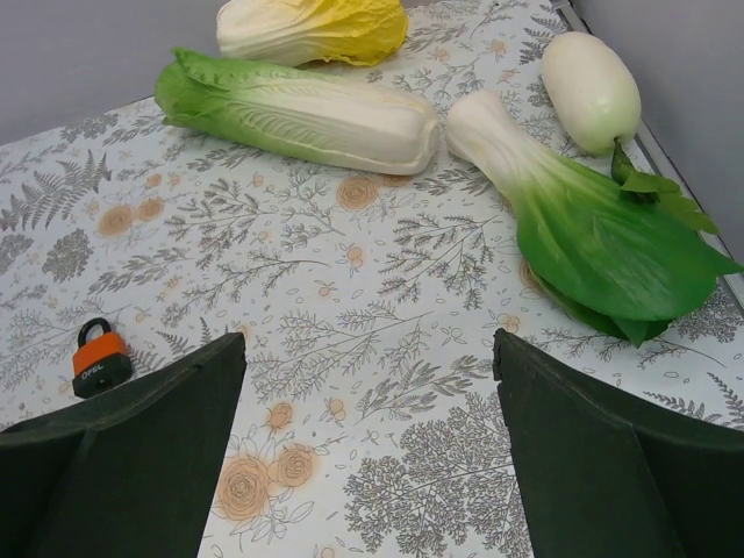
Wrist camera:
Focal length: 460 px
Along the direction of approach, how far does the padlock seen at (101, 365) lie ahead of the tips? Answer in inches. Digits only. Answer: 4.2
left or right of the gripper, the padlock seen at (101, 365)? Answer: left
